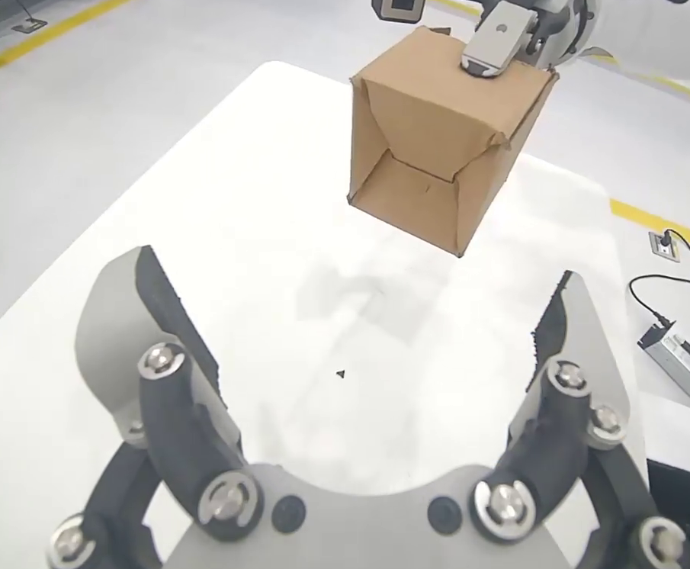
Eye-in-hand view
proximity winner point (239,69) vs point (670,386) - Point (670,386).
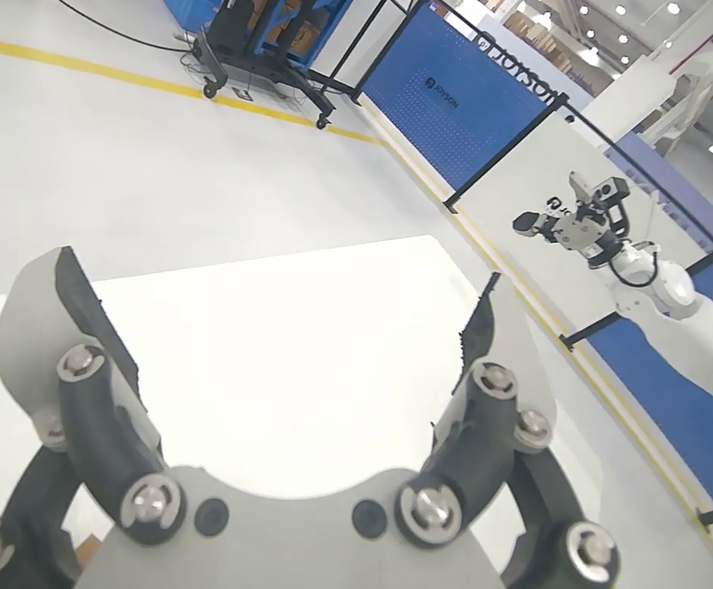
proximity winner point (380,401) vs point (195,153) - Point (380,401).
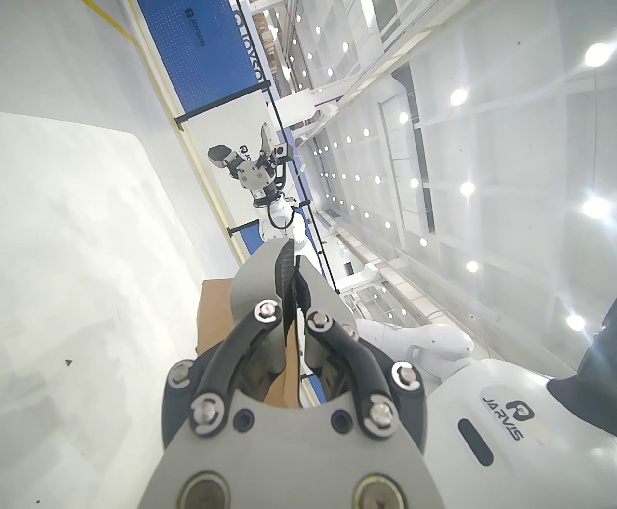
proximity winner point (521,217) vs point (516,113) - Point (516,113).
